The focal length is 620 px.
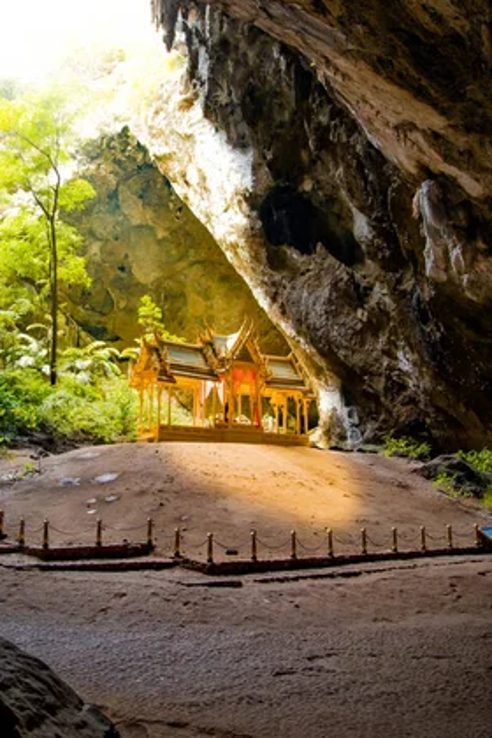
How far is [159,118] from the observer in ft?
75.6

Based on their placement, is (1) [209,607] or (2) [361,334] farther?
(2) [361,334]

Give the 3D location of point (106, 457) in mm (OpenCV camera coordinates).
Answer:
(-3107, 1948, 13684)

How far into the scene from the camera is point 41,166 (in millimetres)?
20732

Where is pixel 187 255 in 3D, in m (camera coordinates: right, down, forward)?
(-2.98, -5.75, 30.61)

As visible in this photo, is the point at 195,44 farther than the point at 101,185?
No

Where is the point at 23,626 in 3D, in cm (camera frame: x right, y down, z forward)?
(-192, 221, 540)

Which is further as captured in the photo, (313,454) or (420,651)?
(313,454)

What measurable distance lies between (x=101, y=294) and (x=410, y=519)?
21.9 metres

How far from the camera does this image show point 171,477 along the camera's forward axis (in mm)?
12316

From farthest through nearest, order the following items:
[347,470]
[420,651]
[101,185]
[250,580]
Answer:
[101,185] > [347,470] > [250,580] > [420,651]

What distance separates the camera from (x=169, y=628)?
5786 mm

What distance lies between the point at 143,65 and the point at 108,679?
25.7m

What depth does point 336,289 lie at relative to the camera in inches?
822

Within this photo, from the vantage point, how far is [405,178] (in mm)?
14515

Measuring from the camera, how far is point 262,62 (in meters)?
17.9

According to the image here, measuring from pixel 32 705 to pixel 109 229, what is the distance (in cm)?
2928

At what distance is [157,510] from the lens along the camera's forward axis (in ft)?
35.0

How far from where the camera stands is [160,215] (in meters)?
29.5

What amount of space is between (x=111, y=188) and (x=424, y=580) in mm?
25424

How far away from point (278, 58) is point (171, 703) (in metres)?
17.6

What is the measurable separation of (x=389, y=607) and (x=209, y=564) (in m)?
2.24

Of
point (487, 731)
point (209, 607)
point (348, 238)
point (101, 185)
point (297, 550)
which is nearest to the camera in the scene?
point (487, 731)
